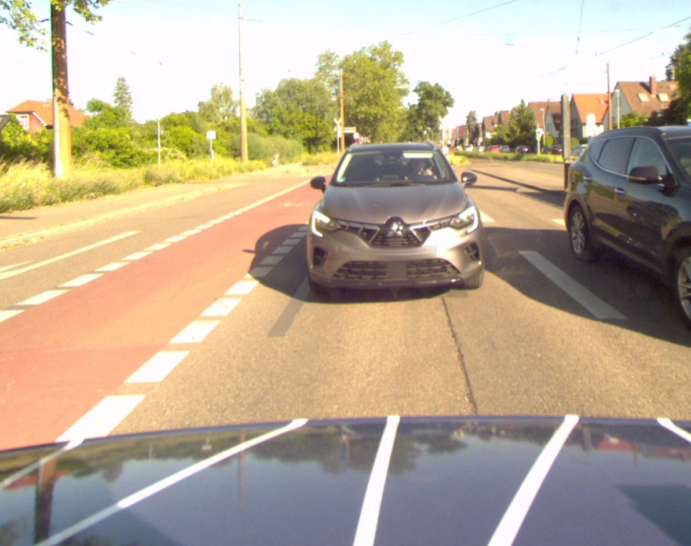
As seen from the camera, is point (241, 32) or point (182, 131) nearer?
point (241, 32)

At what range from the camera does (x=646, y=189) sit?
441 cm

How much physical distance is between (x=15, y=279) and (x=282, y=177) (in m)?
21.7

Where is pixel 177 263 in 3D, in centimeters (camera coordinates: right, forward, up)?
(-248, 832, 20)

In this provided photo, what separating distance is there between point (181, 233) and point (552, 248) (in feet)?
23.5

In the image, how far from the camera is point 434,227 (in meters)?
4.86

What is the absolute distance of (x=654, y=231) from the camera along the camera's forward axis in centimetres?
448

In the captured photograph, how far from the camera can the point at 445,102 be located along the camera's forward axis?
60.1m

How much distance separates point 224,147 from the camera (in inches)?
1689

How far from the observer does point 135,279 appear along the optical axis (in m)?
7.51

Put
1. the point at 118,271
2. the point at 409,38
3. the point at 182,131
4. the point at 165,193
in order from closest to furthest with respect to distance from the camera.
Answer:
the point at 118,271 → the point at 165,193 → the point at 409,38 → the point at 182,131

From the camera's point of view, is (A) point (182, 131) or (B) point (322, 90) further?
(B) point (322, 90)

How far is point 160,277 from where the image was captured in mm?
7542

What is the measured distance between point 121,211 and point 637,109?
60305 millimetres

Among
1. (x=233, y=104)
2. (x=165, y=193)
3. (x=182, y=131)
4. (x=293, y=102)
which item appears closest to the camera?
(x=165, y=193)

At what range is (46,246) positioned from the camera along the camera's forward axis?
10310 millimetres

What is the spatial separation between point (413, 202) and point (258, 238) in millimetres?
5159

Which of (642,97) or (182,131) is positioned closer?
(182,131)

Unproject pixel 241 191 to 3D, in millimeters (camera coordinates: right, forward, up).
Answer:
(-3894, 20283, 3121)

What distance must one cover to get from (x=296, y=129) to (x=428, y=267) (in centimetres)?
5847

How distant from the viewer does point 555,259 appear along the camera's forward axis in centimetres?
736

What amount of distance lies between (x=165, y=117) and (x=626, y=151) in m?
39.8

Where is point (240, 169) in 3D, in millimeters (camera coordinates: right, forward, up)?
(-5912, 30126, 5942)
